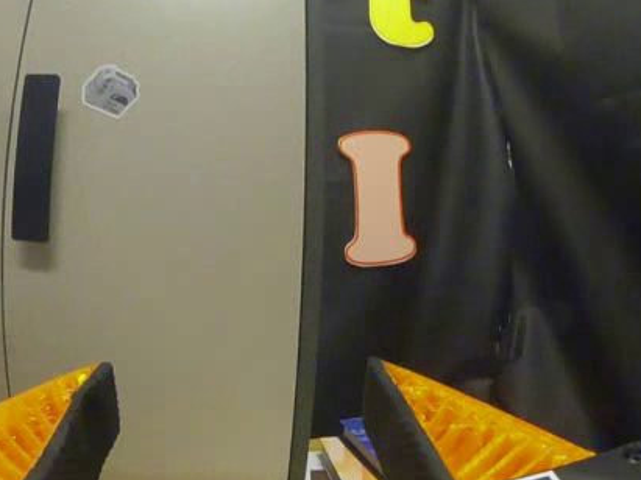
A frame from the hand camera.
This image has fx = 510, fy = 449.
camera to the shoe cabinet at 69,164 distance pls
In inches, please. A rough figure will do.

14

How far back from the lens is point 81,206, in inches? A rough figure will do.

14

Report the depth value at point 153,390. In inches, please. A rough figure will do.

15

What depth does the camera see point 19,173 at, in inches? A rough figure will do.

13

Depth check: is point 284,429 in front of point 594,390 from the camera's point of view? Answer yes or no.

yes

